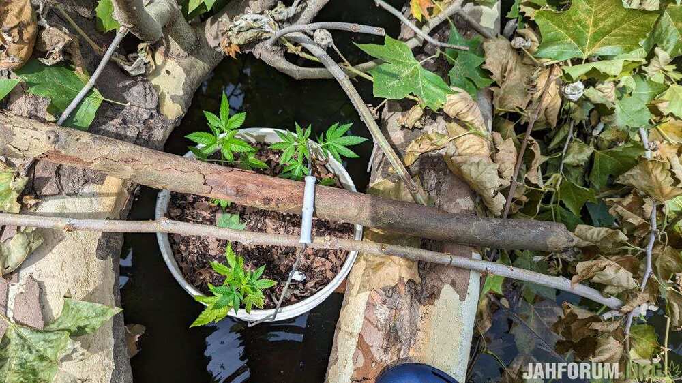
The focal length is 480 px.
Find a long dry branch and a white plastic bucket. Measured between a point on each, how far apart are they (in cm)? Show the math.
Long dry branch: at (363, 115), depth ≈ 68.0 cm
White plastic bucket: at (285, 309), depth ≈ 68.9 cm
Offset in the image plane ≈ 29.8 cm
Depth offset = 68.9 − 68.0 = 0.9 cm
Distance = √(offset in the image plane² + depth offset²) = √(29.8² + 0.9²) = 29.8 cm
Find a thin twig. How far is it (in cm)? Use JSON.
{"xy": [650, 236], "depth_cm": 68.2}
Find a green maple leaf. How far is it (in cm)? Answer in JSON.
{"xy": [404, 75], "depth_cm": 63.6}
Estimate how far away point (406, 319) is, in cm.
61.5
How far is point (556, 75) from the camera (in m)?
0.68
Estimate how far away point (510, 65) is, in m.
0.68
